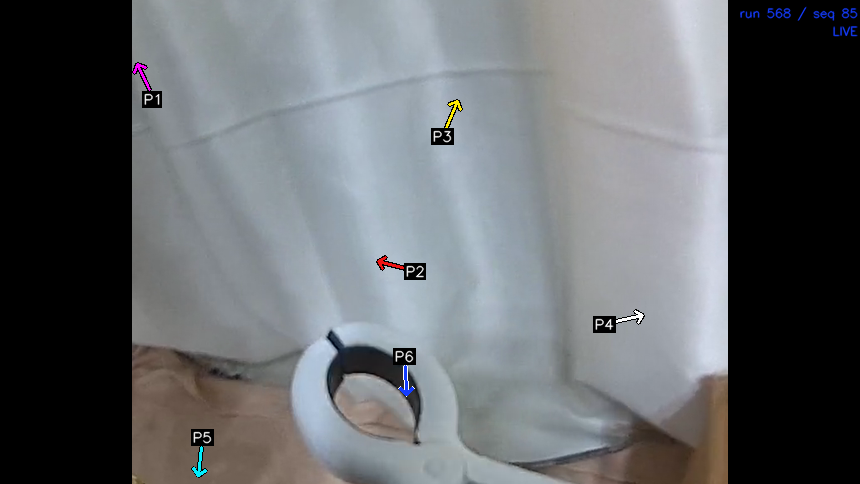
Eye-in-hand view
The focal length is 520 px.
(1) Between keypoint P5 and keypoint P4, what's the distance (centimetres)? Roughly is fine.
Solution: 41 cm
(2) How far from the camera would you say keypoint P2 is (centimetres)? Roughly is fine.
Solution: 36 cm
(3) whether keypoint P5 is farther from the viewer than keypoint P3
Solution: yes
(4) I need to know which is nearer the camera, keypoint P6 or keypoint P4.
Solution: keypoint P6
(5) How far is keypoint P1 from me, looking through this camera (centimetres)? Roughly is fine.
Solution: 28 cm
